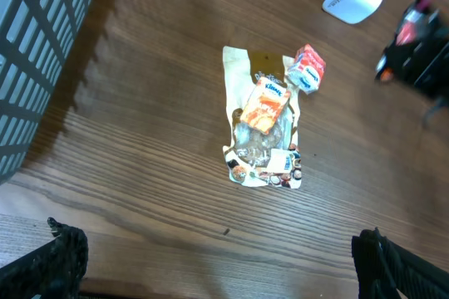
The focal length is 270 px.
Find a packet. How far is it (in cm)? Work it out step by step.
Position in the image: (263, 156)
Endpoints: (262, 52), (262, 185)
Size in the image = 185 − 52 = 133 px
Real size ≈ 22.4 cm
Distance = focal length × real size ÷ size in the image = 270 × 22.4 ÷ 133 = 45.5 cm
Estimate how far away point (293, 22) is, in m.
0.48
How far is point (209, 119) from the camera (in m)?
0.43
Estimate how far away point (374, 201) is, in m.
0.55
